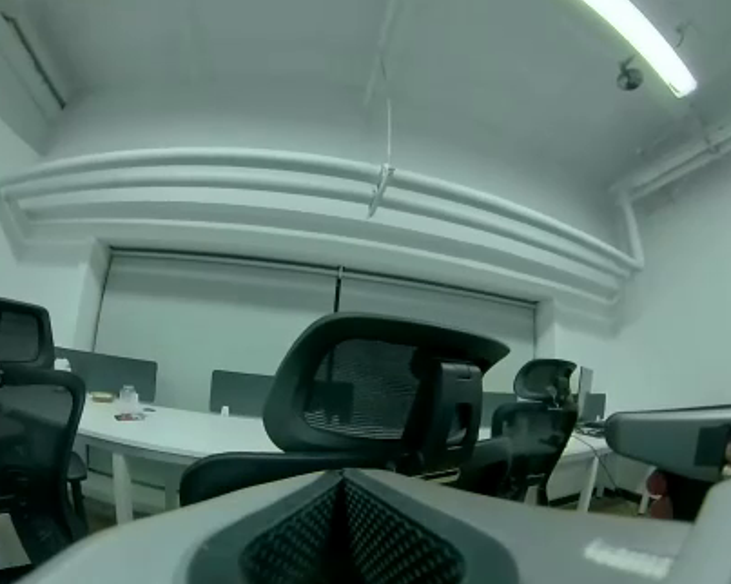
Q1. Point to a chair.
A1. <372, 398>

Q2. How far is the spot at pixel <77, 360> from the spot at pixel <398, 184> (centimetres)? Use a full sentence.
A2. The distance from the spot at pixel <77, 360> to the spot at pixel <398, 184> is 201.8 centimeters.

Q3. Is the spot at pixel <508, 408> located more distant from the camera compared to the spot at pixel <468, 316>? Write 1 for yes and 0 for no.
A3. 0

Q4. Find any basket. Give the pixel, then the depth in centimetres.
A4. I can't tell, because I don't see any basket.

